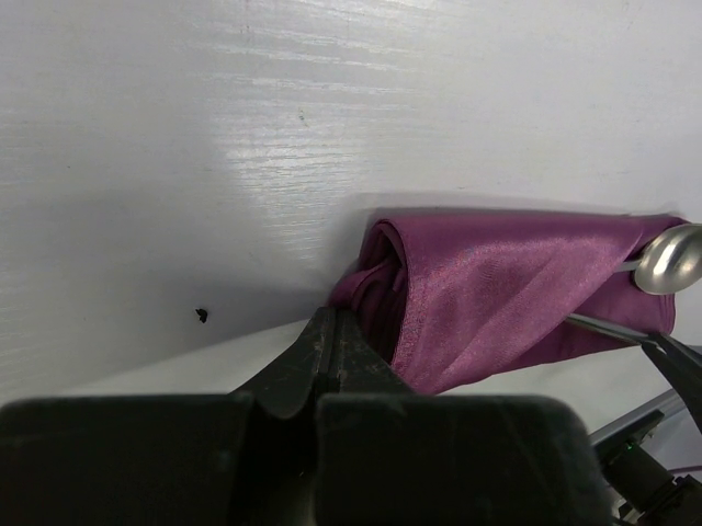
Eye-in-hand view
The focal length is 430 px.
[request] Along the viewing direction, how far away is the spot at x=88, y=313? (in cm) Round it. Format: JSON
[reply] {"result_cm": 11}
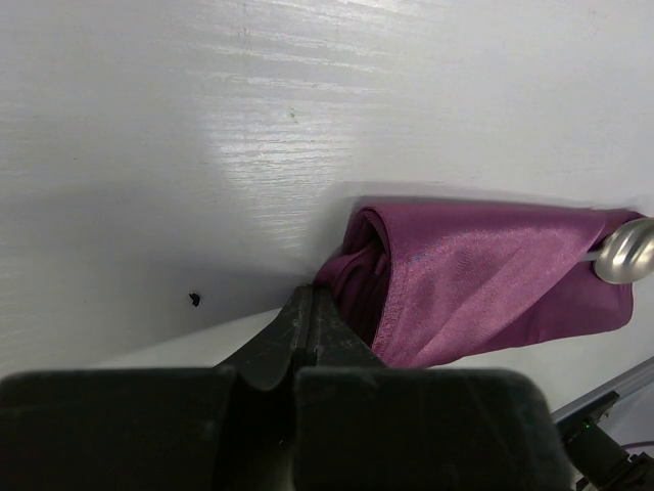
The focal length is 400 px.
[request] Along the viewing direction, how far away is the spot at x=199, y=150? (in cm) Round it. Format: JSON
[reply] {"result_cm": 10}
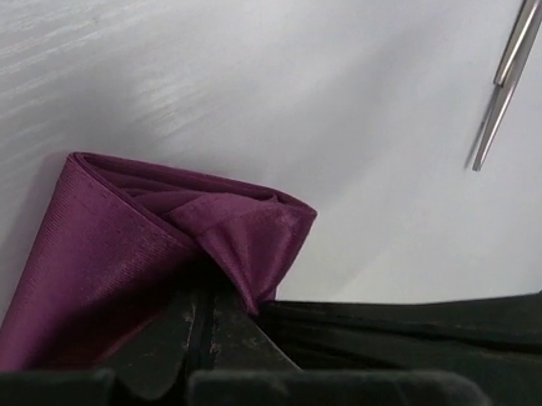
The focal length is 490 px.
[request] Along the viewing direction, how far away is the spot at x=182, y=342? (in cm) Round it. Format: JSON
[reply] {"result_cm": 9}
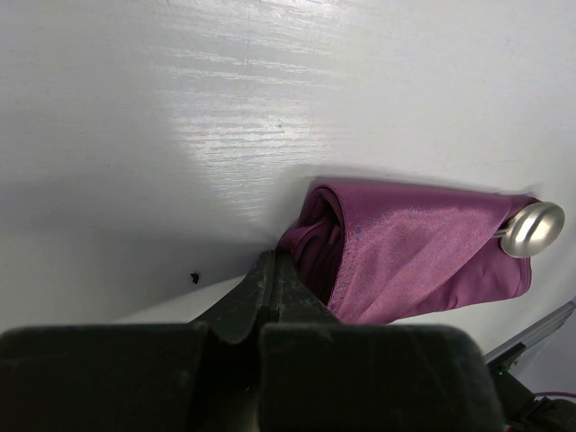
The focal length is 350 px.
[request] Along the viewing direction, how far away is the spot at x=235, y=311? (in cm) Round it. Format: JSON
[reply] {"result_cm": 9}
